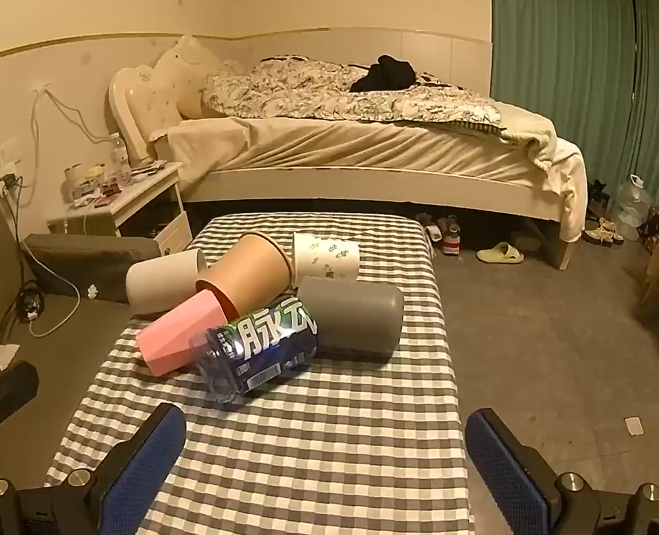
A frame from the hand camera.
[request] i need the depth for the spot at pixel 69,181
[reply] 97.4 cm
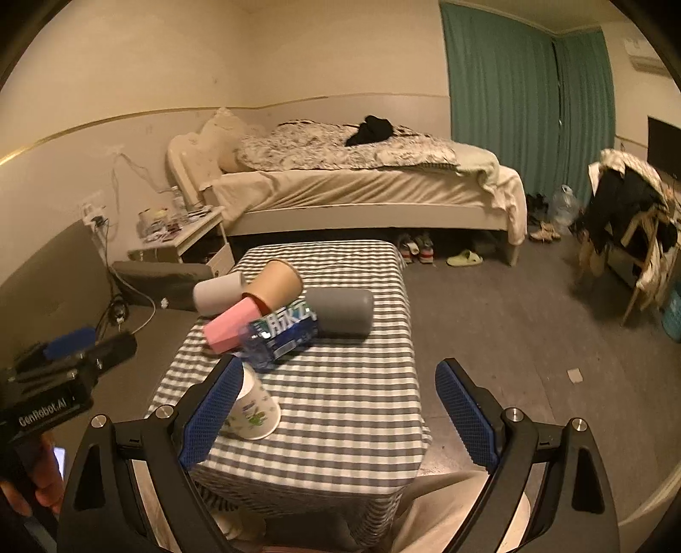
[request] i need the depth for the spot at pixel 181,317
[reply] 80.0 cm
